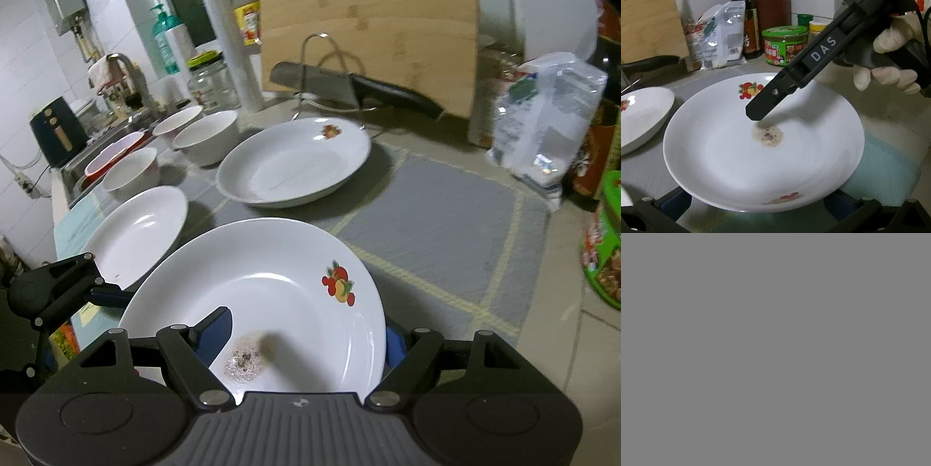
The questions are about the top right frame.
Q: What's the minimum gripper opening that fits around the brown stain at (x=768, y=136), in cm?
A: 2.8 centimetres
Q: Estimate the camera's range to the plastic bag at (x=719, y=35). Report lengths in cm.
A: 41.5 centimetres
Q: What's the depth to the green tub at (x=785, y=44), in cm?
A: 39.4 centimetres
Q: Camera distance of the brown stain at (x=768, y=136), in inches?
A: 7.6 inches
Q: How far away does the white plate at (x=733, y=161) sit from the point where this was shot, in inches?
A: 6.8 inches
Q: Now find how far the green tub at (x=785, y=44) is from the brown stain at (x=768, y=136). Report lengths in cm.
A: 28.0 centimetres
